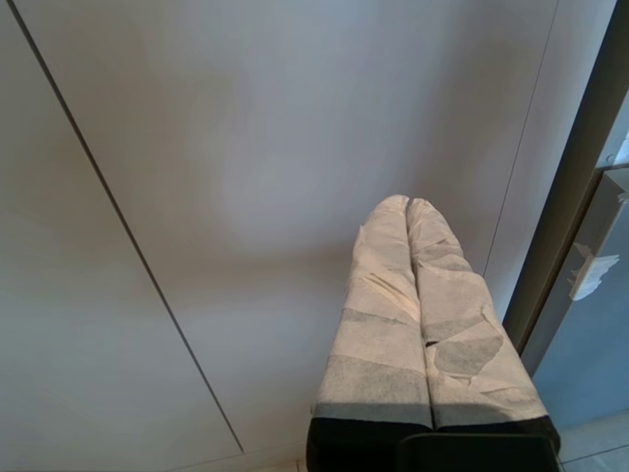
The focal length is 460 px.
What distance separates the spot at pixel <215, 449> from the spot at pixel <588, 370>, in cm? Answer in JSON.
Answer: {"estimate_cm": 74.6}
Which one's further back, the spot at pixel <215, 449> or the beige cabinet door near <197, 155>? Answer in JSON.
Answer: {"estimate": "spot at pixel <215, 449>"}
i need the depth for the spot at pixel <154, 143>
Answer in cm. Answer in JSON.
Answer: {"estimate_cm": 45.2}
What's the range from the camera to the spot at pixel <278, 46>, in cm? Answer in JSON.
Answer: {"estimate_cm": 40.3}
